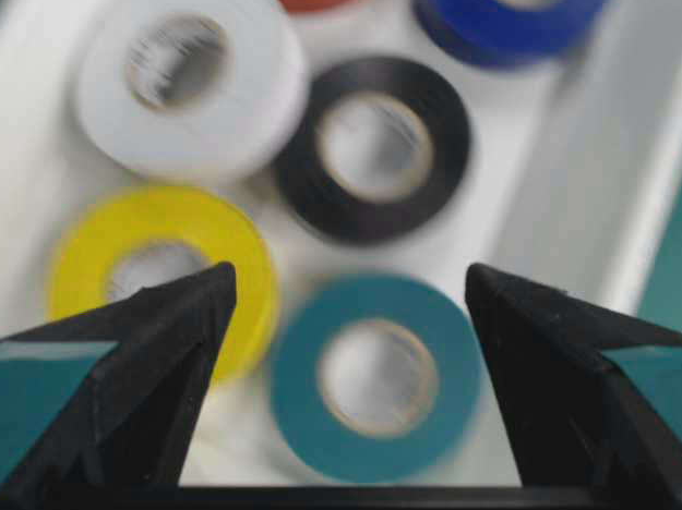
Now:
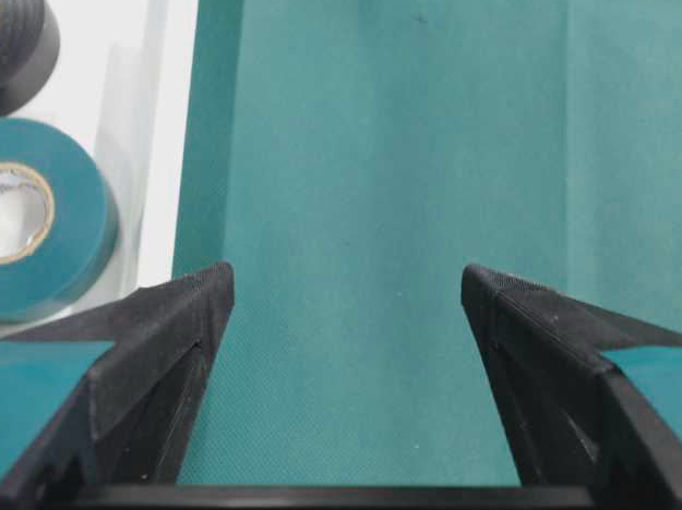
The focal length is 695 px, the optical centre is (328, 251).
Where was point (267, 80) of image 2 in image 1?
[657, 287]
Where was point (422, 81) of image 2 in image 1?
out of view
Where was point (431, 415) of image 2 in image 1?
out of view
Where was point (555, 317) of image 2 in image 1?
on the gripper
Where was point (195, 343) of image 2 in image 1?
on the gripper
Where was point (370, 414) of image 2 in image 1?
out of view
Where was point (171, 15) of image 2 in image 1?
[630, 240]
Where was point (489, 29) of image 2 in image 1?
out of view
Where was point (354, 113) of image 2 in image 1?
out of view
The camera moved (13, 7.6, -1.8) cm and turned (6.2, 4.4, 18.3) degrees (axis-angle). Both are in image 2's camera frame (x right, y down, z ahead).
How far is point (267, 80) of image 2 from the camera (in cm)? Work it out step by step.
In image 1: (657, 287)
Lens distortion: small
With the camera's turn undone = (657, 287) rotated by (-6.2, -4.4, -18.3) degrees = (602, 265)
Parallax in x = 602 - 267 = 335 px
Pixels from centre = 602 - 328 = 274 px
Depth = (focal length * move right - pixels from centre * move ahead) / parallax = (695 * 13 - 274 * (-1.8)) / 335 = (9035 - (-493.2)) / 335 = 9528.2 / 335 = 28.4 cm
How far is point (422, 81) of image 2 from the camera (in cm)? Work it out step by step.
In image 1: out of view, so can't triangulate
Depth: about 28.7 cm
